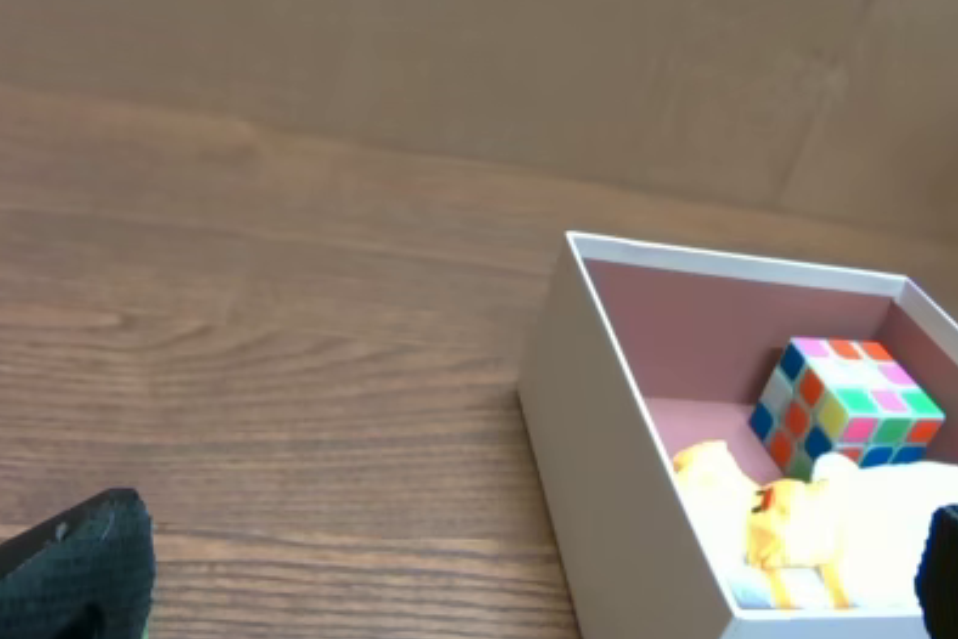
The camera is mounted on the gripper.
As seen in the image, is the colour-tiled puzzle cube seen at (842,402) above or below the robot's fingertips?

The colour-tiled puzzle cube seen at (842,402) appears above the robot's fingertips in the image.

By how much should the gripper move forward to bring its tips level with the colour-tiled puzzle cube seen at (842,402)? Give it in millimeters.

The forward offset of the colour-tiled puzzle cube seen at (842,402) from the gripper's fingertips along the tool axis is 210 millimeters.

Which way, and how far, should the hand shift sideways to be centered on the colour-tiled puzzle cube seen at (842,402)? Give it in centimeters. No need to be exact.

I need to move sideways to line up with the colour-tiled puzzle cube seen at (842,402), and the move is 13 centimeters right.

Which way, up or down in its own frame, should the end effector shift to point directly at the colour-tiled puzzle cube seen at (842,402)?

For pointing at the colour-tiled puzzle cube seen at (842,402), the required vertical shift in the gripper frame is down.

